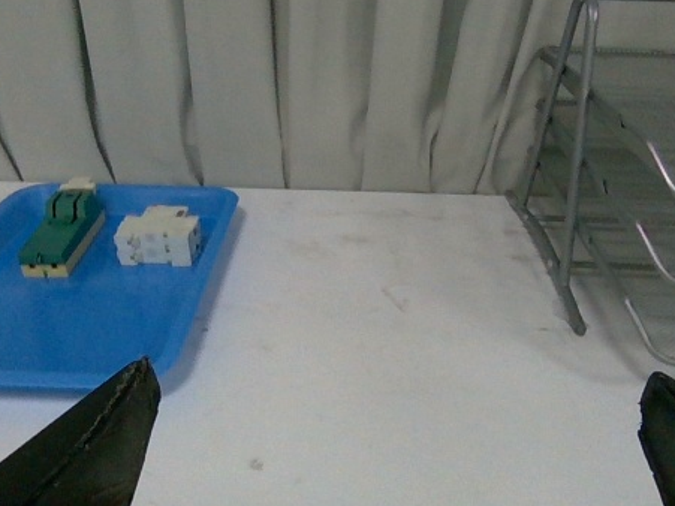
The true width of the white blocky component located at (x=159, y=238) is 84 millimeters.
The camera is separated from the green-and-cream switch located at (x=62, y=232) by 608 millimeters.
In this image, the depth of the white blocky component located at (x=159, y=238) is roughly 600 millimeters.
